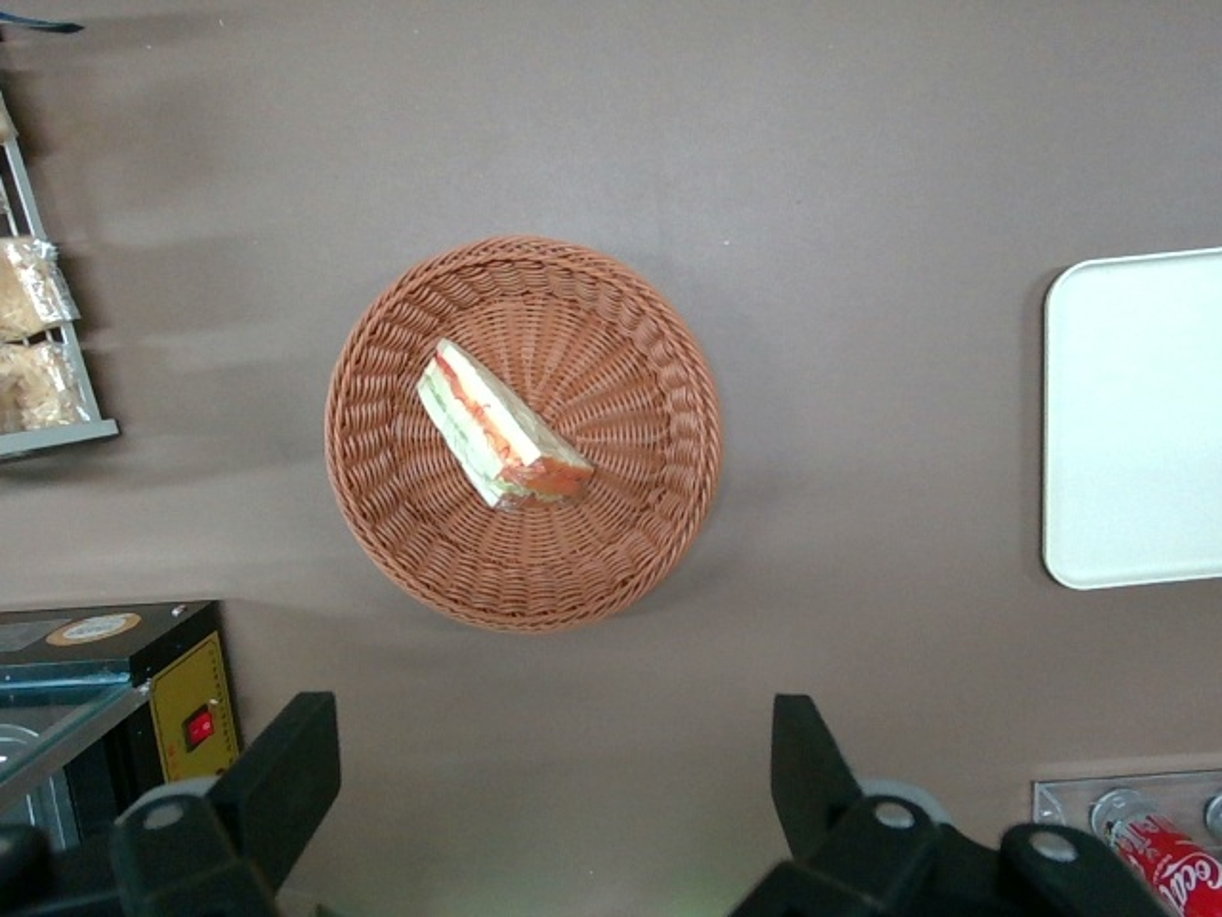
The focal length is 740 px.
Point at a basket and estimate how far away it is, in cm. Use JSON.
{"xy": [640, 363], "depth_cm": 57.7}
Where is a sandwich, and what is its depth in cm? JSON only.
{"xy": [501, 430], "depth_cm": 49.1}
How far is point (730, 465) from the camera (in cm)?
60.3
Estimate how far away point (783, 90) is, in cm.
55.4
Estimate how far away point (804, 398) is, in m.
0.59
